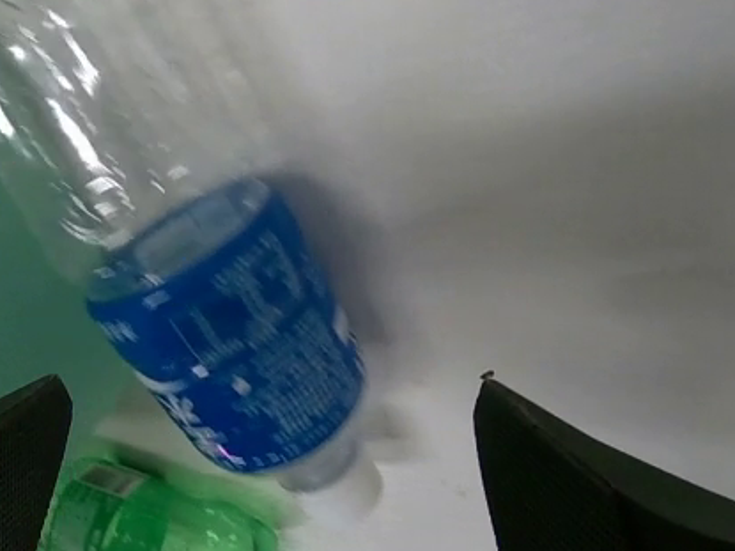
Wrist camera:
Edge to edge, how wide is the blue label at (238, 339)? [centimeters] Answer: 5.9 cm
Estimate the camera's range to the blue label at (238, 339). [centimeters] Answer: 18.5 cm
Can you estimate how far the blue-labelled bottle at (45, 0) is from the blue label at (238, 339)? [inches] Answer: 4.7 in
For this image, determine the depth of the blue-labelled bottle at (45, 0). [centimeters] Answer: 20.6 cm
